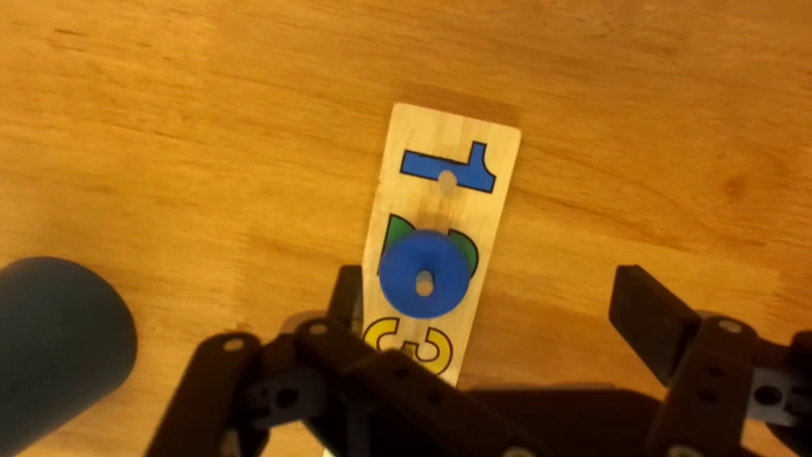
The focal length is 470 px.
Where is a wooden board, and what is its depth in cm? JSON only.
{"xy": [435, 138], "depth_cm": 20.1}
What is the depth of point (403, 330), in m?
0.220
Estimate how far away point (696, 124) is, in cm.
20.0
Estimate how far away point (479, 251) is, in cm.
21.1
